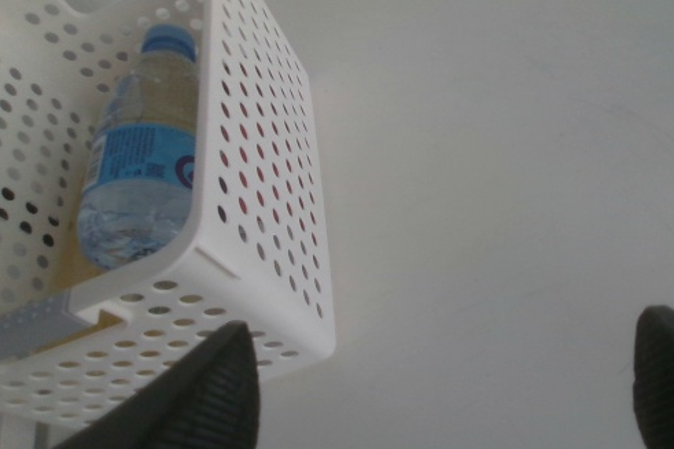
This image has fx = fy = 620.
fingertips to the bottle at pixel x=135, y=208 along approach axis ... 0.181m
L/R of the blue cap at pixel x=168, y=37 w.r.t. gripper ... Left
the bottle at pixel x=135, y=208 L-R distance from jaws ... Left: 0.147m
